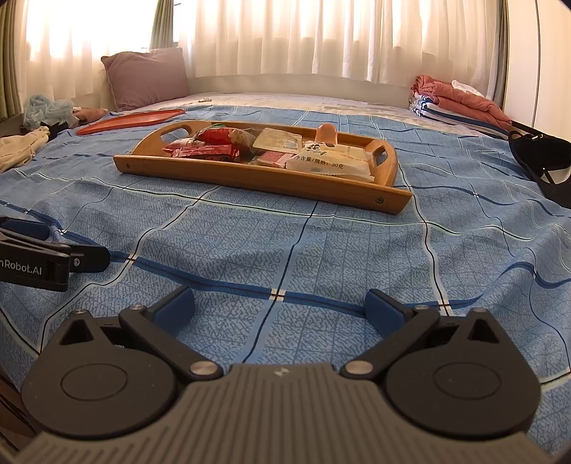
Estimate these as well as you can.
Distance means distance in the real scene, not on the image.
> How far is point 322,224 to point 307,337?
Approximately 0.109m
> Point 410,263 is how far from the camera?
Approximately 0.175m
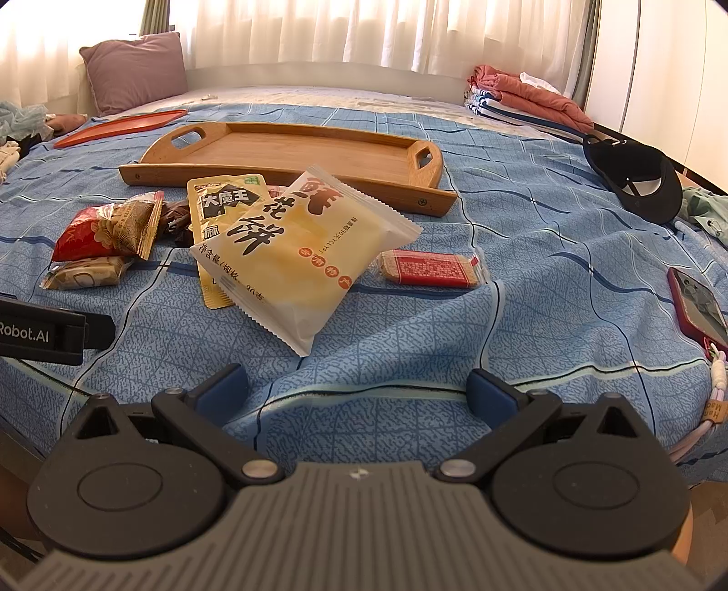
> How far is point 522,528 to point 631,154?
Approximately 0.793m
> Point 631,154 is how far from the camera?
Approximately 0.506m
